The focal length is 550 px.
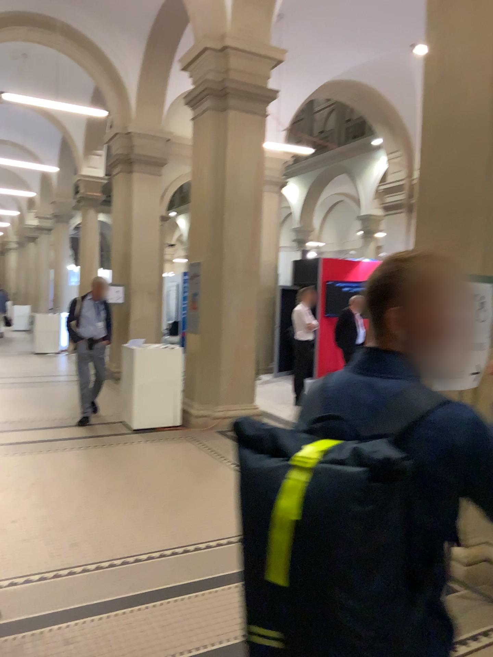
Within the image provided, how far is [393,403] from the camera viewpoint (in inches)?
43.4

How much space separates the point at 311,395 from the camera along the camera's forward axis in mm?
1252

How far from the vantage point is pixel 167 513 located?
13.4ft

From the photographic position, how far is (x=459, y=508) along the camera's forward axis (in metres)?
1.14

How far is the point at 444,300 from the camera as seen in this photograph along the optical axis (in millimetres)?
1153

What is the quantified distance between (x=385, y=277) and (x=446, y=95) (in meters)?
2.75

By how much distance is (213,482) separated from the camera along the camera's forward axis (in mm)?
4801

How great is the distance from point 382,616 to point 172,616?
7.14 feet

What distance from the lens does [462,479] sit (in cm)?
110

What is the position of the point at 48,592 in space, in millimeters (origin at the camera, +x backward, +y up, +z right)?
(-2973, -1450, -1082)

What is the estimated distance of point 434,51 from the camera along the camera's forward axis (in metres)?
3.44

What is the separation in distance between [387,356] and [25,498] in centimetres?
390

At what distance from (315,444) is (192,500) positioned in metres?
3.53

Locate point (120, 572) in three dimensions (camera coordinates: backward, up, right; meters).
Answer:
(-3.21, -1.44, -0.75)

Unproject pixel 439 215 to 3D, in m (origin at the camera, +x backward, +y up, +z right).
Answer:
(-3.48, 0.71, 1.22)

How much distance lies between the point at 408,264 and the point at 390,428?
349 millimetres

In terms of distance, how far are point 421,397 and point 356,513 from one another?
282mm

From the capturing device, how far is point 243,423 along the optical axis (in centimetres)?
117
